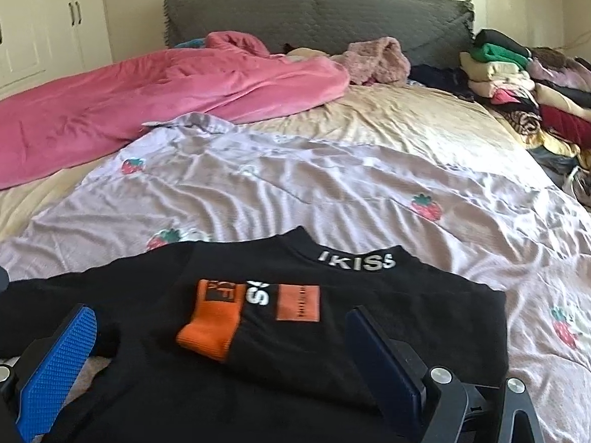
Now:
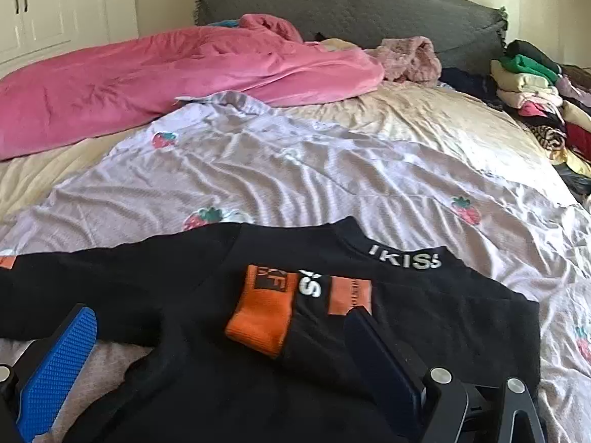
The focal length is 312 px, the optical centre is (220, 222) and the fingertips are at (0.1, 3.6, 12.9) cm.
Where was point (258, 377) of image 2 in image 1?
[208, 380]
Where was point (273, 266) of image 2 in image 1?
[223, 279]
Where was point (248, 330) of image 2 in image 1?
[197, 338]
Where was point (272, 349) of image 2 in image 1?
[219, 355]
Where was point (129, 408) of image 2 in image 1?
[95, 411]
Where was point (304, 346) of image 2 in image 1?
[248, 350]
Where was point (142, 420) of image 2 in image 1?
[105, 422]
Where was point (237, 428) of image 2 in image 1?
[188, 425]
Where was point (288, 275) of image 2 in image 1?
[236, 287]
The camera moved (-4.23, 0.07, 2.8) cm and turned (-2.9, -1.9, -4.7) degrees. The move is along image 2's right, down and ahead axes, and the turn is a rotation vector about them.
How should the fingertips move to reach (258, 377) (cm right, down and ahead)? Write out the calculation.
Match in image 1: (208, 380)
Lens distortion: too large to triangulate
Depth ≈ 22.1 cm
Right of the camera ≈ 3.0 cm
Down from the camera ≈ 12.1 cm
Offset = (right, down, depth) − fingertips = (3.0, 12.1, 22.1) − (0.1, 3.6, 12.9) = (2.9, 8.5, 9.2) cm
Between the fingers? no
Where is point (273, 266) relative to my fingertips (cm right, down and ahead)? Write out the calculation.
Match in image 1: (223, 279)
Lens distortion: small
Corrected for the turn = (223, 279) rotated by (2.9, 1.9, 4.7) degrees = (229, 263)
Shift in x = 229 − 273 = -44 px
Pixels from centre = 229 − 220 = 9 px
Depth = (focal length × move right − pixels from centre × move ahead) ÷ shift = (312 × (-4.23) − 9 × 2.8) ÷ (-44) = (-1319.76 − 25.2) ÷ (-44) = -1344.96 ÷ (-44) = 30.6 cm
Right of the camera = (x − centre x) × depth ÷ focal length = (273 − 220) × 30.6 ÷ 312 = 5.2 cm
Down from the camera = (y − centre y) × depth ÷ focal length = (266 − 222) × 30.6 ÷ 312 = 4.3 cm
Offset = (right, down, depth) − fingertips = (5.2, 4.3, 30.6) − (0.1, 3.6, 12.9) = (5.1, 0.7, 17.7) cm
Between the fingers? no
